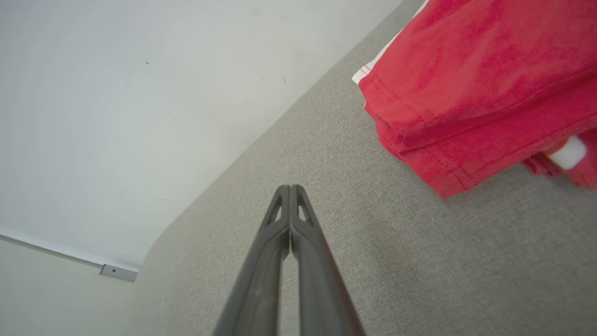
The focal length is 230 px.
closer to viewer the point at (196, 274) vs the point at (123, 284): the point at (196, 274)
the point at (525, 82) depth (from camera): 94mm
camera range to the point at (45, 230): 778mm
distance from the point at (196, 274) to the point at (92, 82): 509mm
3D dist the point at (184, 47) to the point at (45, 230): 874mm
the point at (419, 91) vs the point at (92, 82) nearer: the point at (419, 91)
